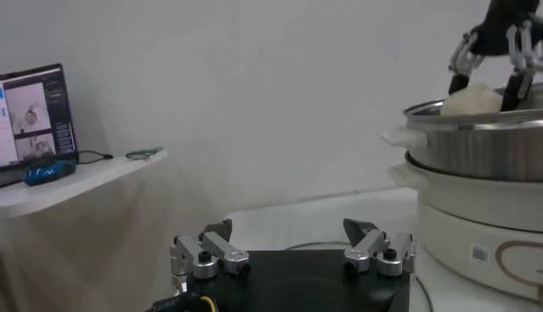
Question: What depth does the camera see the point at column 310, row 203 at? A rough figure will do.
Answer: about 715 mm

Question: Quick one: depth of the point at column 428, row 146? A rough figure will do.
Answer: about 365 mm

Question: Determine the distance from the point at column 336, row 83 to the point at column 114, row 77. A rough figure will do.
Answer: about 586 mm

